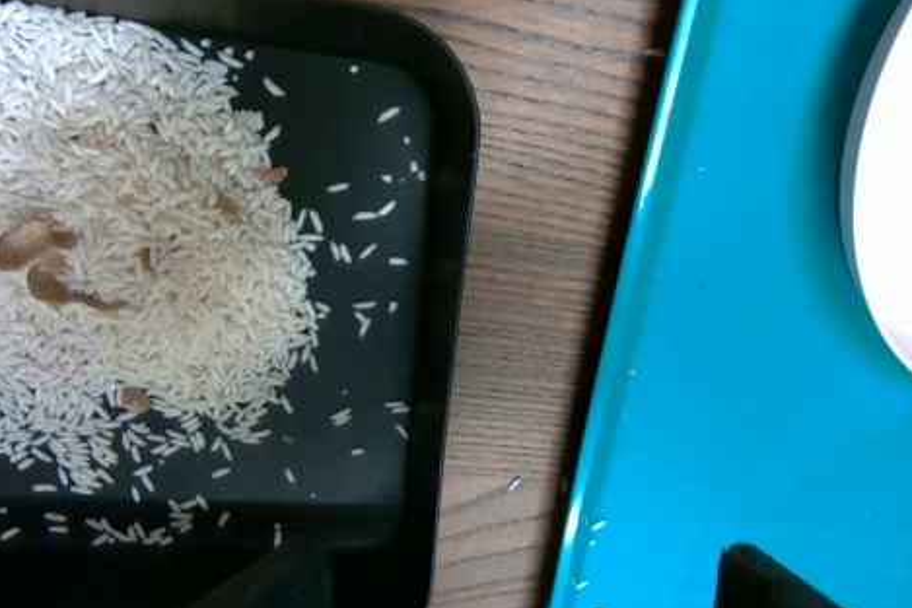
Sideways, where's the black tray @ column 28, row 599 compared to the fingertips?
=> 16.0 cm to the left.
Please estimate how far the black tray lies ahead of the gripper tips along its pointing axis.
=> Around 7.4 cm.
Report the black tray's offset above or below the gripper's aim line in the tool frame.
=> 9.0 cm down.
